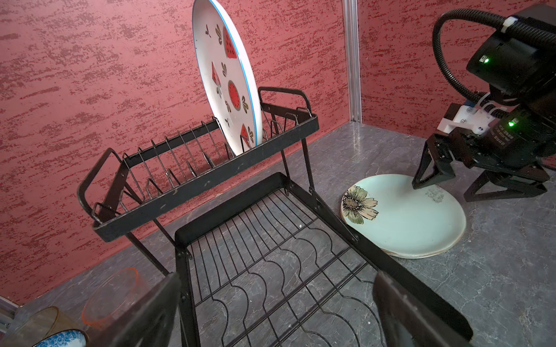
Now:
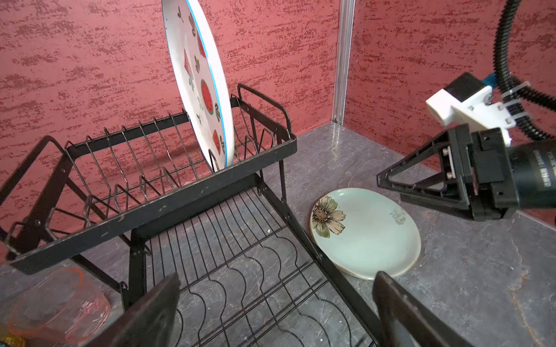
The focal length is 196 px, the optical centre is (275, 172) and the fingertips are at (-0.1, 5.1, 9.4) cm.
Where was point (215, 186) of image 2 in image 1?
[249, 163]
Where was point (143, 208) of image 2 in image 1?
[192, 183]
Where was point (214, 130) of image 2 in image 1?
[242, 124]
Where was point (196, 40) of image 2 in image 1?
[223, 46]
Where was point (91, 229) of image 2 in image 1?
[153, 201]
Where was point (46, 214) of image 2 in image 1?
[113, 205]
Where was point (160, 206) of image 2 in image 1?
[205, 181]
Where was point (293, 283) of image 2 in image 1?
[332, 271]
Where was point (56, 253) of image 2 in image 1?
[126, 225]
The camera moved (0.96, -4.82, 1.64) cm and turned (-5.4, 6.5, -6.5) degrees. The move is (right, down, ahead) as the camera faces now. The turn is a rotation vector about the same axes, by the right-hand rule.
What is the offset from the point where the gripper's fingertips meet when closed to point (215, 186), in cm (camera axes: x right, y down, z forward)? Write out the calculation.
In image 1: (249, 163)
Lens distortion: small
With the camera's turn undone = (249, 163) rotated by (5.4, -6.5, 6.5) degrees = (228, 140)
Parallax in y = 140 − 186 = -46 px
Pixels from centre = 140 − 172 = -32 px
Depth = (focal length × move down − pixels from centre × move ahead) ÷ parallax = (196 × (-4.82) − (-32) × 1.64) ÷ (-46) = (-944.72 − (-52.48)) ÷ (-46) = -892.24 ÷ (-46) = 19.4 cm
Right of the camera = (x − centre x) × depth ÷ focal length = (215 − 275) × 19.4 ÷ 196 = -5.9 cm
Down from the camera = (y − centre y) × depth ÷ focal length = (186 − 172) × 19.4 ÷ 196 = 1.4 cm
From the fingertips = (right, down, depth) − fingertips = (-5.9, 1.4, 19.4) − (-0.1, 5.1, 9.4) = (-5.8, -3.7, 10.0) cm
Is that point where the fingertips would close? no
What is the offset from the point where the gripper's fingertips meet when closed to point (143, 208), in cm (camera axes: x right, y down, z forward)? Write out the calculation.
In image 1: (192, 183)
Lens distortion: small
With the camera's turn undone = (192, 183) rotated by (5.4, -6.5, 6.5) degrees = (165, 153)
Parallax in y = 153 − 208 = -55 px
Pixels from centre = 153 − 172 = -19 px
Depth = (focal length × move down − pixels from centre × move ahead) ÷ parallax = (196 × (-4.82) − (-19) × 1.64) ÷ (-55) = (-944.72 − (-31.16)) ÷ (-55) = -913.56 ÷ (-55) = 16.6 cm
Right of the camera ≈ -11.2 cm
Down from the camera ≈ 2.9 cm
From the fingertips = (right, down, depth) − fingertips = (-11.2, 2.9, 16.6) − (-0.1, 5.1, 9.4) = (-11.1, -2.2, 7.2) cm
Is that point where the fingertips would close? no
